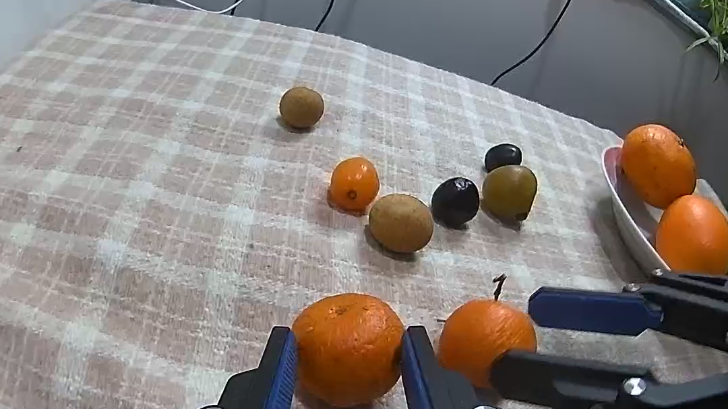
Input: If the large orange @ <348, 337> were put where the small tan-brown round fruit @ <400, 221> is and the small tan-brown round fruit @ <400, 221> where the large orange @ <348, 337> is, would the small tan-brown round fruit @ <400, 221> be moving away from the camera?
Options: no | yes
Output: no
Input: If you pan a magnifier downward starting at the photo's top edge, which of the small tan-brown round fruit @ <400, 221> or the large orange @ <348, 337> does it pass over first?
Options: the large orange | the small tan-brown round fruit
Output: the small tan-brown round fruit
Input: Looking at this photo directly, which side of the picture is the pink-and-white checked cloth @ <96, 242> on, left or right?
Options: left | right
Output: left
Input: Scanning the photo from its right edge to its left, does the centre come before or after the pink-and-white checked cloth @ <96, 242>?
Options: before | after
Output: before
